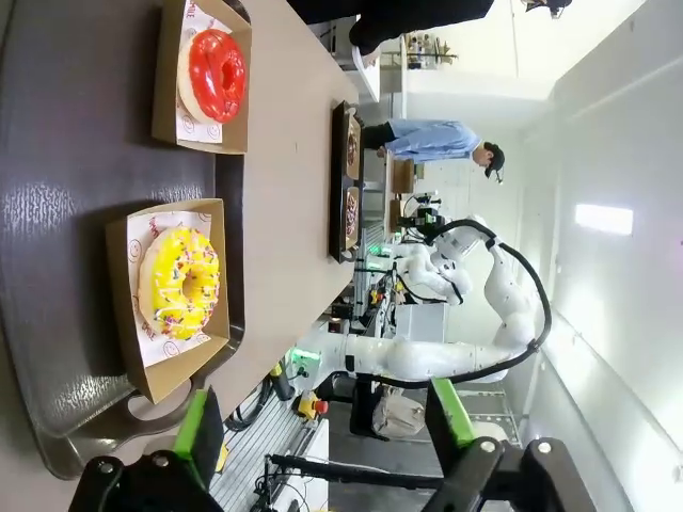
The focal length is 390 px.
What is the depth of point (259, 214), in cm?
53.7
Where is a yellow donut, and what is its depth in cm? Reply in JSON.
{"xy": [179, 282], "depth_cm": 29.0}
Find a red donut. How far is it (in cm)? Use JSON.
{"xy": [216, 75], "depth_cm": 30.8}
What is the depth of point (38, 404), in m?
0.186
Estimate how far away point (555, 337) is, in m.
3.645
